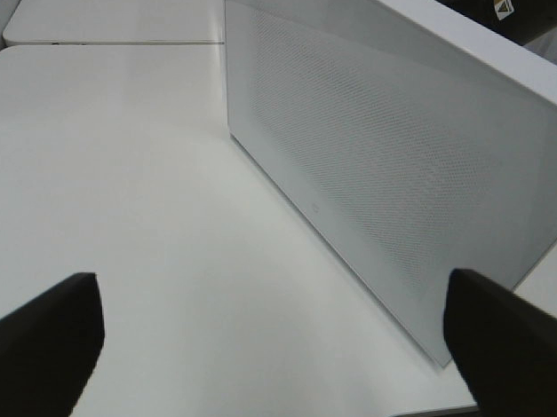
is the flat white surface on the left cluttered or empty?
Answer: it's empty
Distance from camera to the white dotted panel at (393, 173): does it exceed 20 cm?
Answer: yes
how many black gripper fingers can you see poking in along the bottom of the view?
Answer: there are two black gripper fingers.
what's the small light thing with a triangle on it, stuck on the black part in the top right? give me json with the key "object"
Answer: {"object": "warning sticker"}
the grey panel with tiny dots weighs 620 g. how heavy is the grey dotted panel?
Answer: it weighs 620 g.
